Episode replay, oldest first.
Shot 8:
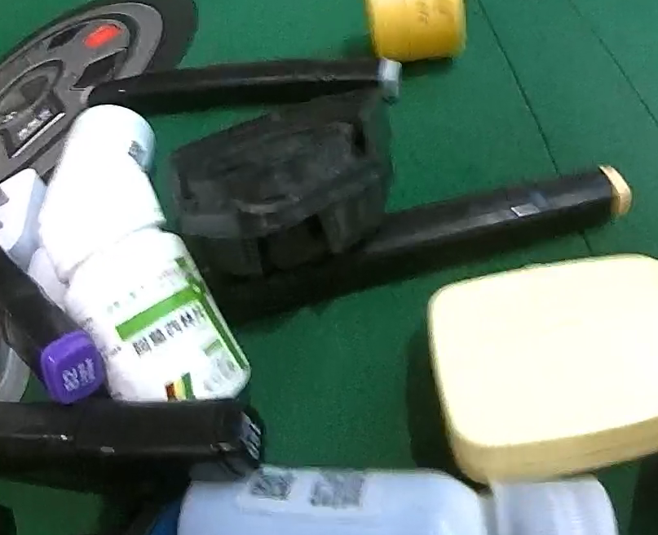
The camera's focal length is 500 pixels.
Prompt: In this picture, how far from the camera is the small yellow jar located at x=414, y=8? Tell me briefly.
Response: The depth is 6.3 inches.

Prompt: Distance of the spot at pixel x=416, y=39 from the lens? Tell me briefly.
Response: I'd say 6.6 inches.

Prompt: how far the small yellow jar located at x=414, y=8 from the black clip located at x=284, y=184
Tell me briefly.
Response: Straight line: 3.9 inches.

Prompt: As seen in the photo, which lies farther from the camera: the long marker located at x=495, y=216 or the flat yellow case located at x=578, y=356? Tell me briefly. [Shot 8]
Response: The long marker is further.

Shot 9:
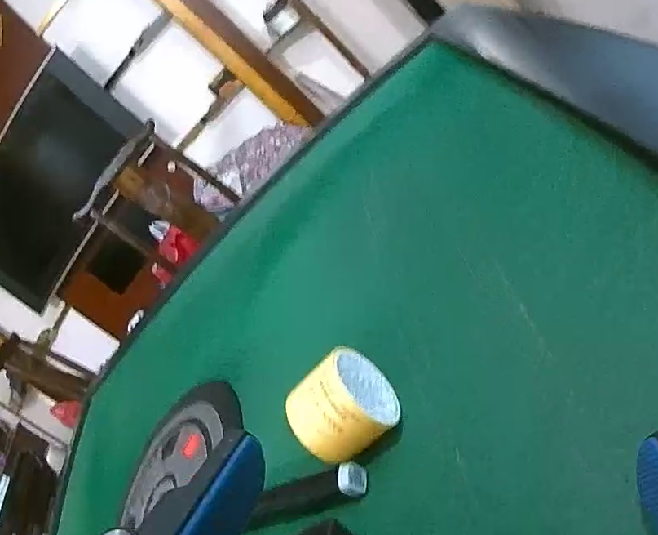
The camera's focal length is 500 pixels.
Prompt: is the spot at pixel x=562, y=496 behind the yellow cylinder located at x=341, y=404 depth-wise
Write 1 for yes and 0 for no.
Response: 0

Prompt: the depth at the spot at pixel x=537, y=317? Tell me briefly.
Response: The camera is 7.2 inches from the spot at pixel x=537, y=317.

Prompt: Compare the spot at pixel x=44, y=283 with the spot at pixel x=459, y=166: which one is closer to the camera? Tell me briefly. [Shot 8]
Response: Closer: the spot at pixel x=44, y=283

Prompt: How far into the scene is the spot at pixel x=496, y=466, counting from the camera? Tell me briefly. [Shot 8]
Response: 3.4 inches or so.

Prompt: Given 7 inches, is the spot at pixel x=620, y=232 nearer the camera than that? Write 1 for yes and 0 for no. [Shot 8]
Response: 1

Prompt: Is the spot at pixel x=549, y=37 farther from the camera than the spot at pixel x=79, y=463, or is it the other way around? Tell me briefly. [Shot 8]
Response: The spot at pixel x=549, y=37, it's more distant.

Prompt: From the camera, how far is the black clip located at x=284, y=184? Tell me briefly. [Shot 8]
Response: Maybe 4.2 inches.

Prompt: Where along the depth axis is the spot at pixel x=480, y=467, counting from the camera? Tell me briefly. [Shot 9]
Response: Somewhere near 6.3 inches.

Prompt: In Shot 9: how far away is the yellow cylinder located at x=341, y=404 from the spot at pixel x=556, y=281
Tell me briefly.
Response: Best guess: 3.9 inches.

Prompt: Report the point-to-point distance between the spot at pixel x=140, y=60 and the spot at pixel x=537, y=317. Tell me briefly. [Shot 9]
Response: Just about 89.9 inches.

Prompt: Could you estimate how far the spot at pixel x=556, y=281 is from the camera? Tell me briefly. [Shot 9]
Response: Close to 7.3 inches.

